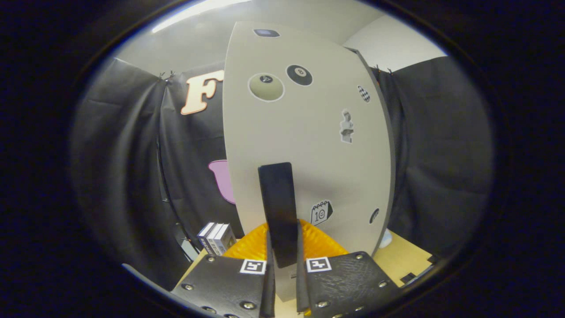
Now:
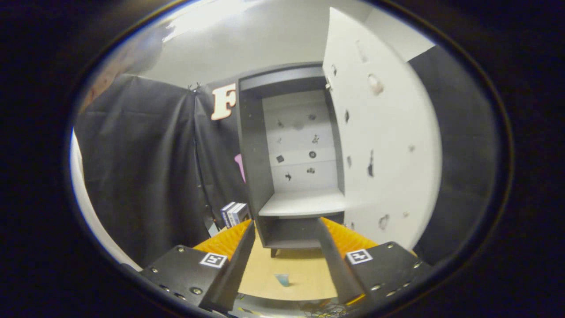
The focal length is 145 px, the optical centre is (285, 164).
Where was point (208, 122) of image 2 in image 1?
[177, 118]
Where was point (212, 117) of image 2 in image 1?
[183, 112]
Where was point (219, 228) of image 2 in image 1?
[199, 252]
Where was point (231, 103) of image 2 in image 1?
[208, 94]
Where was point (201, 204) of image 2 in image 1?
[170, 223]
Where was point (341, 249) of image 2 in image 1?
on the gripper
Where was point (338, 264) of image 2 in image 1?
on the gripper
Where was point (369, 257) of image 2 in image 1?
on the gripper
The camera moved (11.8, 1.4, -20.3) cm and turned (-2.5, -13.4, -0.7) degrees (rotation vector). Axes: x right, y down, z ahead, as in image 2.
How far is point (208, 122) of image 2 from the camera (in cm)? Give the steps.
In image 1: (177, 118)
Lens distortion: too large to triangulate
Depth by eye ~ 97.9 cm
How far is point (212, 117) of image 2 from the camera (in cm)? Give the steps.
In image 1: (183, 112)
Lens distortion: too large to triangulate
Depth by eye ~ 98.3 cm
